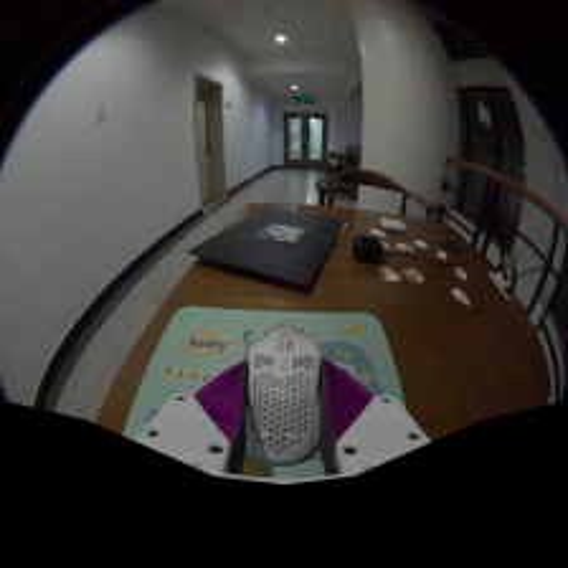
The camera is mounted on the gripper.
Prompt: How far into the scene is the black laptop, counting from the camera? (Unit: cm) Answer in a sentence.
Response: In this image, the depth of the black laptop is roughly 39.8 centimeters.

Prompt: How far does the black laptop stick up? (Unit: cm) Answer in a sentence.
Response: As it sits, the black laptop is 1.8 centimeters tall.

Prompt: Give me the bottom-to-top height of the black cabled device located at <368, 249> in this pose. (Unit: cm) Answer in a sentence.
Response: The black cabled device located at <368, 249> stands 3.4 centimeters high.

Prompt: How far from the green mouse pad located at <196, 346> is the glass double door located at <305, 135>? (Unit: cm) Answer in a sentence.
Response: The actual distance between the glass double door located at <305, 135> and the green mouse pad located at <196, 346> is close to 703.0 centimeters.

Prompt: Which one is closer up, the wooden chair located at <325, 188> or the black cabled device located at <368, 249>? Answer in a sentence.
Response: Between the wooden chair located at <325, 188> and the black cabled device located at <368, 249>, the one that comes first in depth is the black cabled device.

